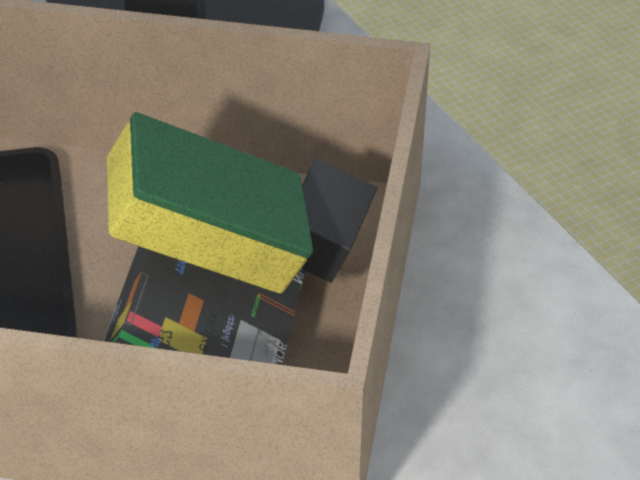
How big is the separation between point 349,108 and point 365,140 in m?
0.03

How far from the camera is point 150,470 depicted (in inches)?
33.63

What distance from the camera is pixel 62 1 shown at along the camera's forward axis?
121.1 centimetres

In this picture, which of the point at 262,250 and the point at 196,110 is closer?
the point at 262,250

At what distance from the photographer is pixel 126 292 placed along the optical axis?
2.959ft

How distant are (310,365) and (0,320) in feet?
0.65

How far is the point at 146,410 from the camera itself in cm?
81.8

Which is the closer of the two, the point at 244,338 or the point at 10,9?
the point at 244,338

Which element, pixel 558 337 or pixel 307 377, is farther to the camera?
pixel 558 337

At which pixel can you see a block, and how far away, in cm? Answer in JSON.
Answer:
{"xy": [333, 215], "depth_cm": 92.3}

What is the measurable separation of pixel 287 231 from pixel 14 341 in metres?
0.17

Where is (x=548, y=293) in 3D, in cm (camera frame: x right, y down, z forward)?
(14.9, 3.5, 99.5)

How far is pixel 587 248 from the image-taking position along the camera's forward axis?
237.9 cm

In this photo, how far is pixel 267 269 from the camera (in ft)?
2.85

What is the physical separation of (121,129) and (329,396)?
0.36 metres

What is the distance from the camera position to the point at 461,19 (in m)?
2.82

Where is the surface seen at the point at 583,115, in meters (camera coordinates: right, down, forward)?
(0.452, -0.214, 2.617)

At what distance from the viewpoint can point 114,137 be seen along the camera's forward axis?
1081 millimetres
